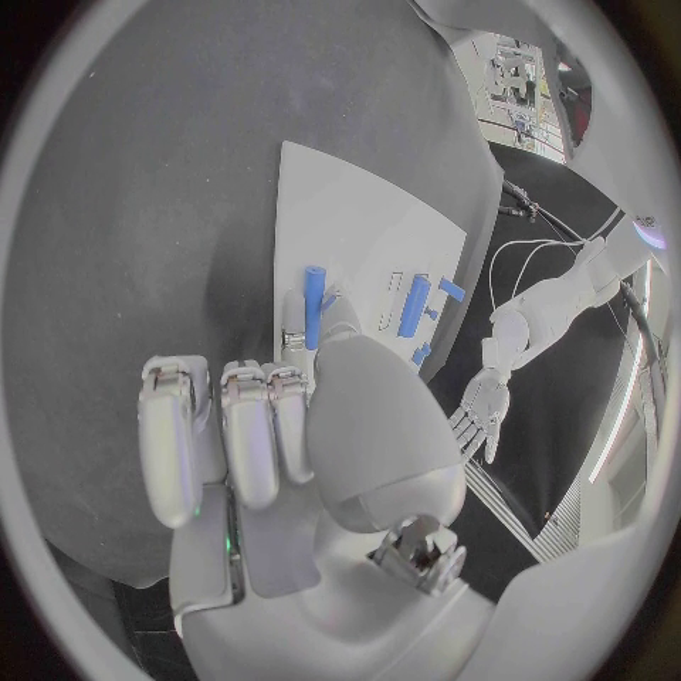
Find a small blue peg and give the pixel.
(x=312, y=302)
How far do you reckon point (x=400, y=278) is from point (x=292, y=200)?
About 0.141 meters.
